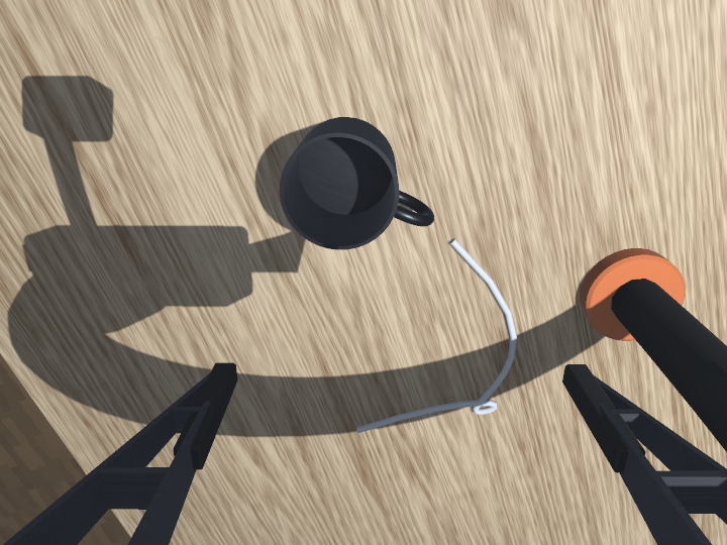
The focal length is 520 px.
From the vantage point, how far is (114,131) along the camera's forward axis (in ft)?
1.50

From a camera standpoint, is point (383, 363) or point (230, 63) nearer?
point (230, 63)

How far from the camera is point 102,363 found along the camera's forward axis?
0.56 meters

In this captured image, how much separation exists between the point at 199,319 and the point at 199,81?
0.23 meters

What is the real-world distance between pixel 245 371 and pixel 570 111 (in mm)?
400

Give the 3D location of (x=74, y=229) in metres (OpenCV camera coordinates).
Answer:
(-0.273, -0.041, 0.495)

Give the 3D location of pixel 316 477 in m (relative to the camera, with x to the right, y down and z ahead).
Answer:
(-0.055, 0.240, 0.612)

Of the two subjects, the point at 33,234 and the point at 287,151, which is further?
the point at 33,234

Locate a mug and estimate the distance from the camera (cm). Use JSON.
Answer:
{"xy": [345, 186], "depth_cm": 46.7}

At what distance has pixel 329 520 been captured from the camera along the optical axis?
25.17 inches

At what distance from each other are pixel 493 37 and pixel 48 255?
451mm

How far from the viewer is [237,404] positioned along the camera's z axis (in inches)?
22.52

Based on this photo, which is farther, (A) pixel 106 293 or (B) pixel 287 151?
(A) pixel 106 293

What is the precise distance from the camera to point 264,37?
16.66 inches

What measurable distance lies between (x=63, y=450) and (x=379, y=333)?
136.3 centimetres

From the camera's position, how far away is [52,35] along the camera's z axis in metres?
0.43

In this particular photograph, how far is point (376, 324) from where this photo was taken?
1.730ft

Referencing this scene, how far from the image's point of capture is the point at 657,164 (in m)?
0.46
